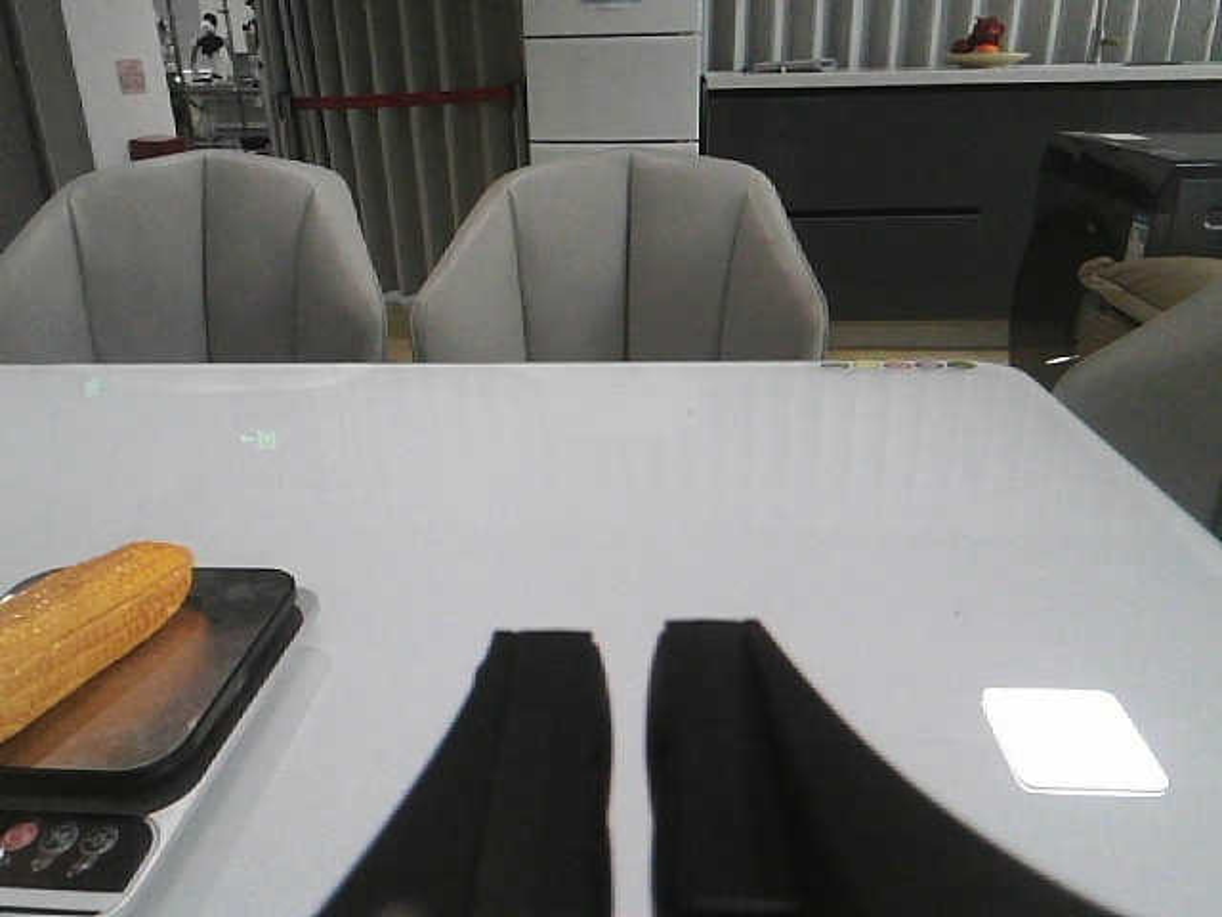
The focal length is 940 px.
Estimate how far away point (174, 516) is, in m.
0.60
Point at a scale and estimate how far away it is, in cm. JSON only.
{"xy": [104, 778], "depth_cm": 33.7}
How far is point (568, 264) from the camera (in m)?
1.15
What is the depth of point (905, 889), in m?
0.07
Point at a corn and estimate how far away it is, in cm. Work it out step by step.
Position in the image: (69, 625)
Edges: (45, 577), (108, 663)
Size in the image = √((108 − 45)² + (663 − 577)²) = 107 px
Real size ≈ 4.4 cm
Depth = focal length × real size / size in the image = 940 × 4.4 / 107 = 38.7 cm
